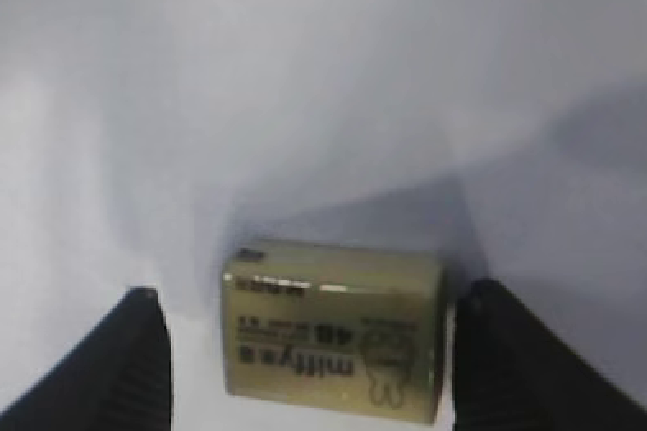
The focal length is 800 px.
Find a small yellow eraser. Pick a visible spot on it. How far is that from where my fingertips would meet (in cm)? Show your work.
Where the fingertips would meet: pixel (309, 308), depth ≈ 12.1 cm
Small yellow eraser: pixel (334, 336), depth ≈ 11.0 cm
Forward = object depth - fingertip depth = 11.0 - 12.1 = -1.1 cm
Right of the fingertips ≈ 0.4 cm
Down from the fingertips ≈ 0.1 cm
Distance = sqrt(forward^2 + right^2 + down^2) = sqrt((-1.1)^2 + 0.4^2 + 0.1^2) = 1.2 cm
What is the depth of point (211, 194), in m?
0.127
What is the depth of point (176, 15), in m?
0.119
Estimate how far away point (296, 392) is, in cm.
11.3
